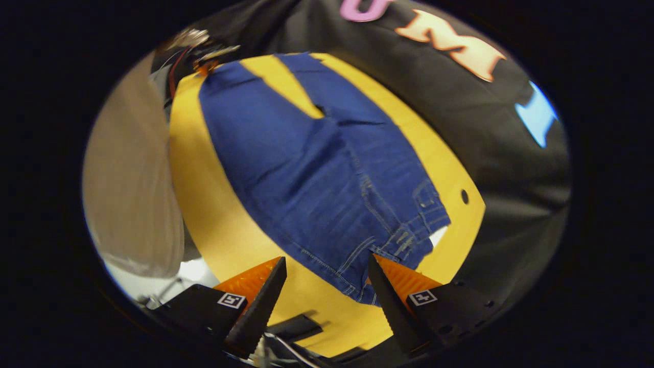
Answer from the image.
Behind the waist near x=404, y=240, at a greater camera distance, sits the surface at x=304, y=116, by 54 millimetres.
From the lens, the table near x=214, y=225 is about 194 millimetres away.
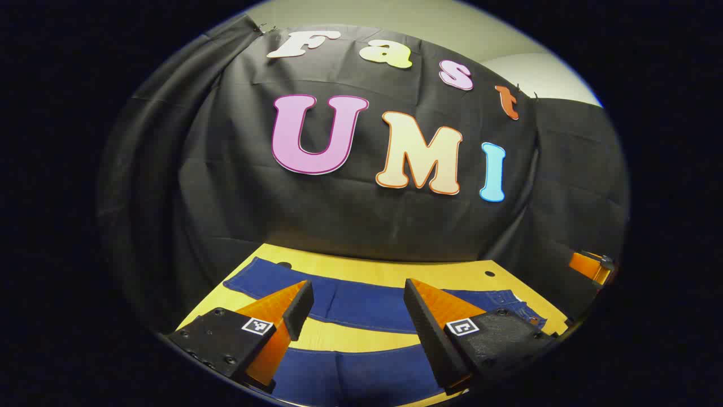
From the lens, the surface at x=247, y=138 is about 580 millimetres away.
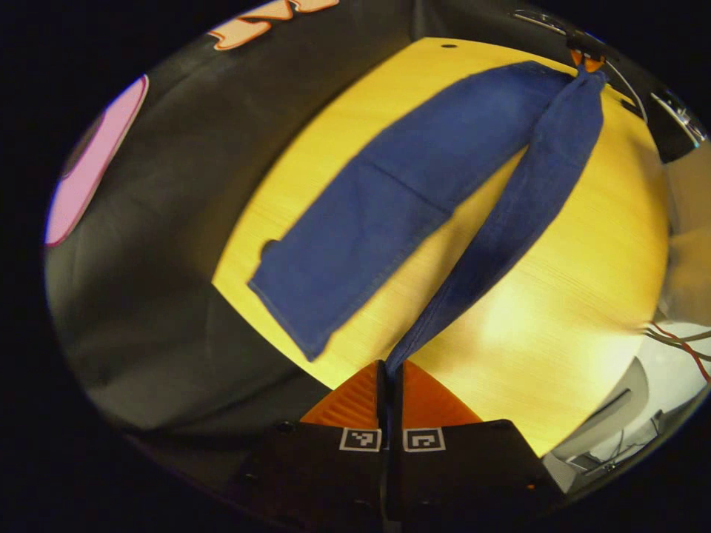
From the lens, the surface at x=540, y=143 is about 188 millimetres away.
